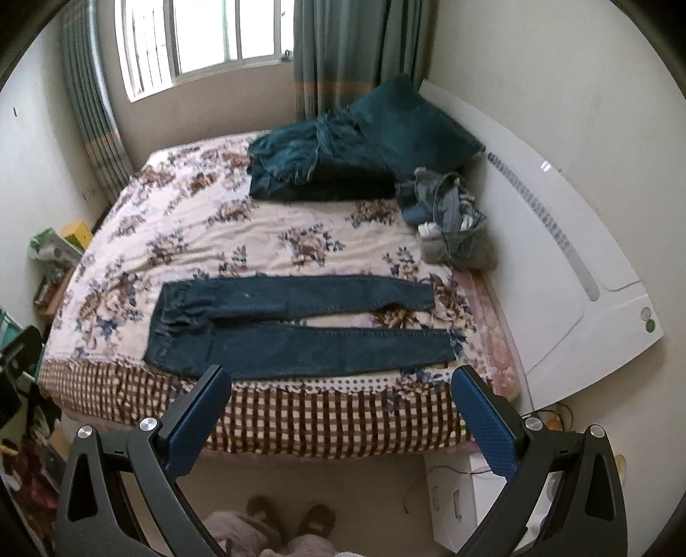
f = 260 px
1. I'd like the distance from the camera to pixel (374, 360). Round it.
65 cm
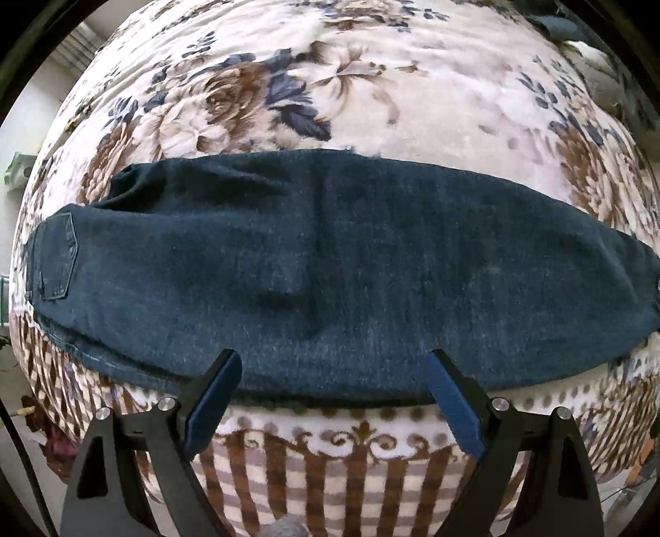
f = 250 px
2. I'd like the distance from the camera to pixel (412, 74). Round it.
17 cm
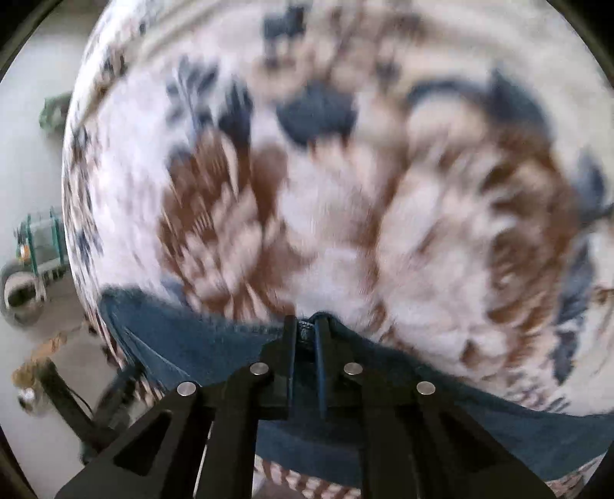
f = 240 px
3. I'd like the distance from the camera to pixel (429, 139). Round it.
6 cm
